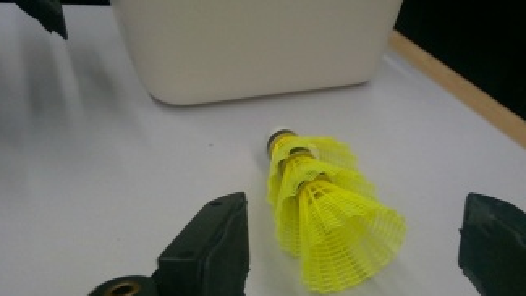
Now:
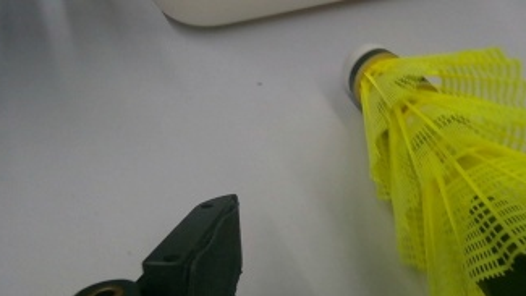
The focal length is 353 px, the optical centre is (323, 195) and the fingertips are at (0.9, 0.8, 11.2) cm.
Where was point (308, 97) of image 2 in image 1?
[241, 155]
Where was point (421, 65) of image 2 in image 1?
[304, 141]
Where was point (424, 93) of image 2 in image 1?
[305, 157]
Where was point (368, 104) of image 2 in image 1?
[274, 162]
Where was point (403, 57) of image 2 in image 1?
[299, 135]
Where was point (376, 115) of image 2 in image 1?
[277, 168]
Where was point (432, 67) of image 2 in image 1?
[307, 144]
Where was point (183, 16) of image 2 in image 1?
[163, 97]
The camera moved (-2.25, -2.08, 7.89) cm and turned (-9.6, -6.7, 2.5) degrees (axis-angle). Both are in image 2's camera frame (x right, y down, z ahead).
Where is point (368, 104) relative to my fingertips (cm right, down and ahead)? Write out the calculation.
In image 1: (274, 162)
Lens distortion: small
With the camera's turn undone = (274, 162) rotated by (9.6, 6.7, -2.5) degrees = (312, 103)
Disparity in x = 312 - 368 = -56 px
Pixels from centre = 312 - 323 = -11 px
Depth = (focal length * move right - pixels from centre * move ahead) / disparity = (353 * (-2.25) - (-11) * 7.89) / (-56) = (-794.25 - (-86.79)) / (-56) = -707.46 / (-56) = 12.6 cm
Right of the camera = (x - centre x) * depth / focal length = (368 - 323) * 12.6 / 353 = 1.6 cm
Down from the camera = (y - centre y) * depth / focal length = (104 - 195) * 12.6 / 353 = -3.2 cm
Offset = (right, down, depth) - fingertips = (1.6, -3.2, 12.6) - (0.9, 0.8, 11.2) = (0.7, -4.0, 1.4) cm
Would closing now pinch that exact spot? no
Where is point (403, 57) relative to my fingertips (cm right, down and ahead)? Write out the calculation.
In image 1: (299, 135)
Lens distortion: small
With the camera's turn undone = (299, 135) rotated by (9.6, 6.7, -2.5) degrees = (336, 72)
Disparity in x = 336 - 403 = -67 px
Pixels from centre = 336 - 323 = 13 px
Depth = (focal length * move right - pixels from centre * move ahead) / disparity = (353 * (-2.25) - 13 * 7.89) / (-67) = (-794.25 - 102.57) / (-67) = -896.82 / (-67) = 13.4 cm
Right of the camera = (x - centre x) * depth / focal length = (403 - 323) * 13.4 / 353 = 3.0 cm
Down from the camera = (y - centre y) * depth / focal length = (57 - 195) * 13.4 / 353 = -5.2 cm
Offset = (right, down, depth) - fingertips = (3.0, -5.2, 13.4) - (0.9, 0.8, 11.2) = (2.1, -6.0, 2.2) cm
Would closing now pinch that exact spot? no
